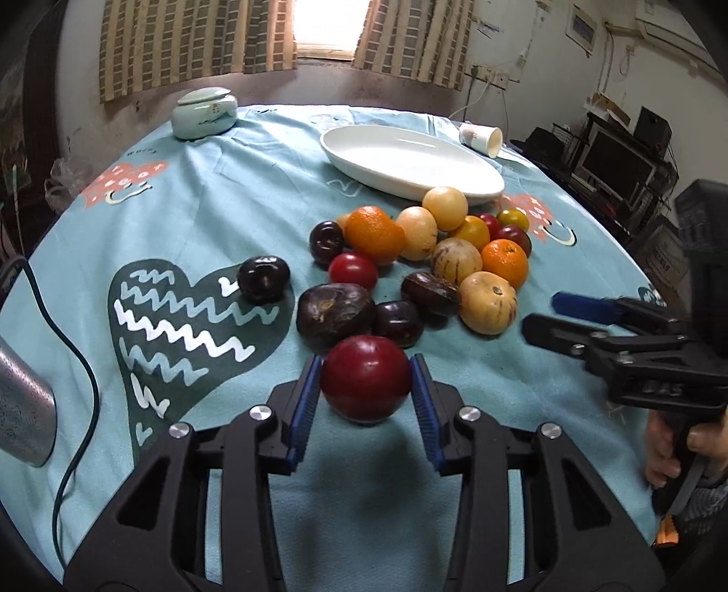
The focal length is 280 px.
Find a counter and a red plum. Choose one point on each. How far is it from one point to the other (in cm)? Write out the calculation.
Counter: at (228, 182), depth ≈ 27.8 cm
Red plum: at (366, 384), depth ≈ 10.5 cm
Gap across the image ≈ 22.3 cm
Depth gap = 27.8 - 10.5 = 17.3 cm
Distance = √(gap across the image² + depth gap²) = √(22.3² + 17.3²) = 28.2 cm
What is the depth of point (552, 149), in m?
0.983
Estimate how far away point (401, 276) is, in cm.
21.4
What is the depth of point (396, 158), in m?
0.385
